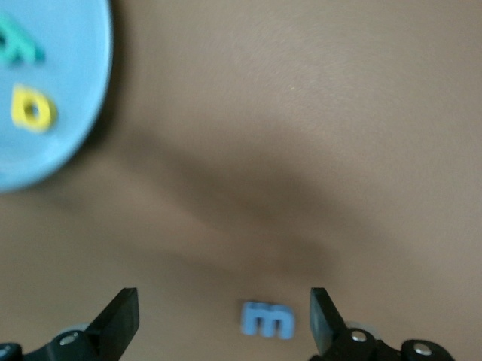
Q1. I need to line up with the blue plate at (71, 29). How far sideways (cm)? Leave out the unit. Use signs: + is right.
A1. -9.5

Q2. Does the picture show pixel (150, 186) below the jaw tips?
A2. no

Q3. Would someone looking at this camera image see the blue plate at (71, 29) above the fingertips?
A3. yes

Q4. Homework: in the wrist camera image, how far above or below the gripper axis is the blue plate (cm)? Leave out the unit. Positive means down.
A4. -15.5

